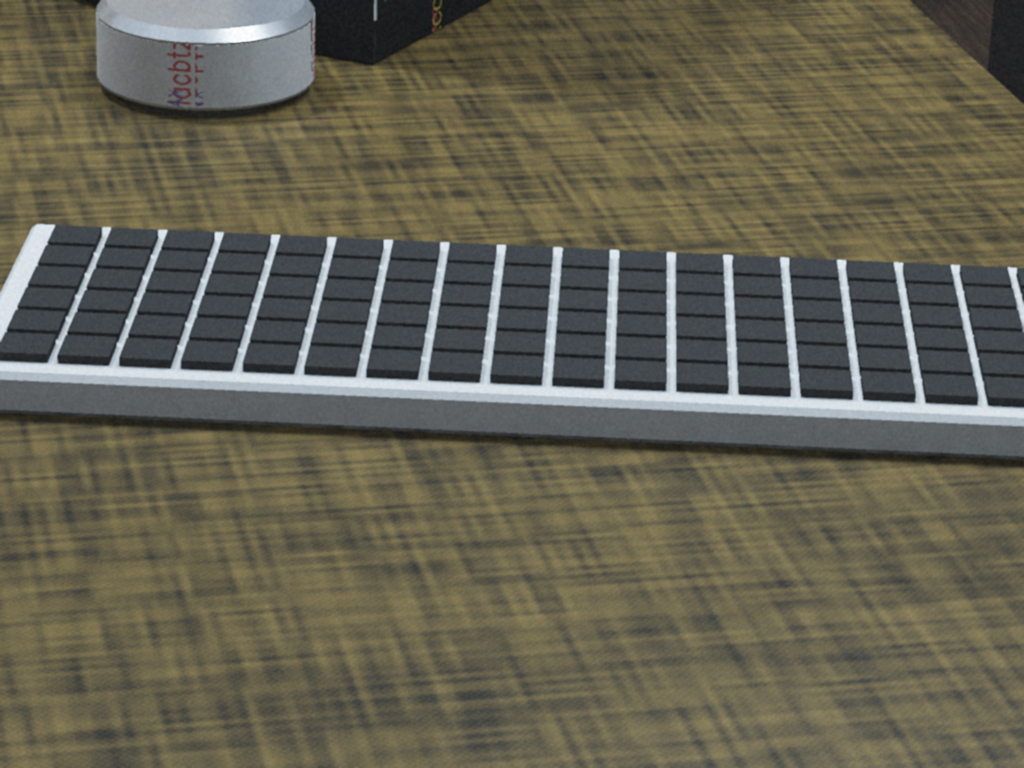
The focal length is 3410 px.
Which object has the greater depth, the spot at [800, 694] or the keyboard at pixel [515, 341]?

the keyboard at pixel [515, 341]

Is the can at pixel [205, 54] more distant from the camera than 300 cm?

no

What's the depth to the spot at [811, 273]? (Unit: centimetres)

112.9 cm

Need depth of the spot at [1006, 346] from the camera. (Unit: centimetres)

107.6 cm

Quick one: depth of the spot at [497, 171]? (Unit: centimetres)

126.1 cm

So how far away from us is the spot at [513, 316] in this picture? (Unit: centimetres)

108.6 cm

